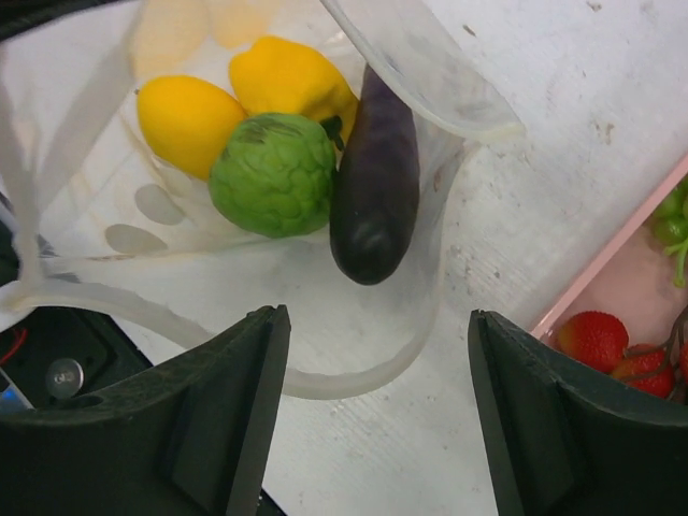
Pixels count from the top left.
Turn this photo upside down. Is the yellow bell pepper @ (286,80) then to the right or left of the gripper?
a. left
b. right
=> b. right
Would the yellow bell pepper @ (286,80) survive a crop that discards everything to the right of the gripper?
a. yes
b. no
=> a. yes
